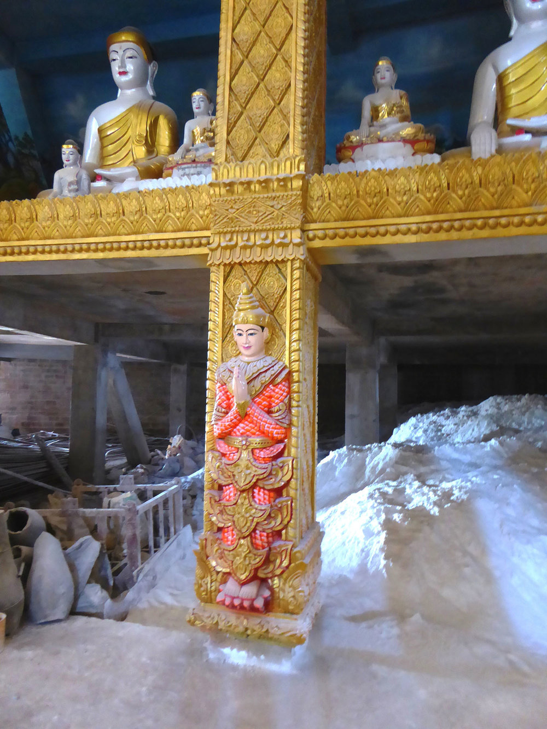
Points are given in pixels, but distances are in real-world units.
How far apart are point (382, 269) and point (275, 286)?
1648mm

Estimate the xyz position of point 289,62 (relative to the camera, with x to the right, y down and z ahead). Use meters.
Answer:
(0.09, -1.74, 2.55)

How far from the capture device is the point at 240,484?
2.29m

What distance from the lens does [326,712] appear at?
1835 mm

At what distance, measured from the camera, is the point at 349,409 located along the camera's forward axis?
20.8 feet

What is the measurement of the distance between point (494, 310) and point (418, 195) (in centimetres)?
347

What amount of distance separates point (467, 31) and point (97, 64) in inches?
164

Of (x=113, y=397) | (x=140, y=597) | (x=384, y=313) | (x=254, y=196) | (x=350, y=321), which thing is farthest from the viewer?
(x=113, y=397)

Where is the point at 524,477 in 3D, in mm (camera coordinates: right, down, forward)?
(1952, 881, 3447)

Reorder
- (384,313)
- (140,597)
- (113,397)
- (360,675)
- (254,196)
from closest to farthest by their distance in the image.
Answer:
(360,675), (254,196), (140,597), (384,313), (113,397)

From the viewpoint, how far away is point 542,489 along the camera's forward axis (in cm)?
328

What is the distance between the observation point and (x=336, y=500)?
439cm

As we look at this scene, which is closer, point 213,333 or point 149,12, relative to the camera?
point 213,333

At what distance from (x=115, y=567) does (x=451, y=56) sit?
19.0 ft

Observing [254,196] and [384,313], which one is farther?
[384,313]

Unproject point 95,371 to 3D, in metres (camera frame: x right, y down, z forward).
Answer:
(-2.75, 0.10, 6.85)

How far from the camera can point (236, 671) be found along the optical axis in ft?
6.88

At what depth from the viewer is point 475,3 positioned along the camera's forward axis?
4348 mm

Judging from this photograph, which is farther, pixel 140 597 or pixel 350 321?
pixel 350 321

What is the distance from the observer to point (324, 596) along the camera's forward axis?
8.97 ft

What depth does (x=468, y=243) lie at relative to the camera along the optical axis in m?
2.36

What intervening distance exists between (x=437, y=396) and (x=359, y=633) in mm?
11404

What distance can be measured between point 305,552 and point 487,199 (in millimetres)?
2031
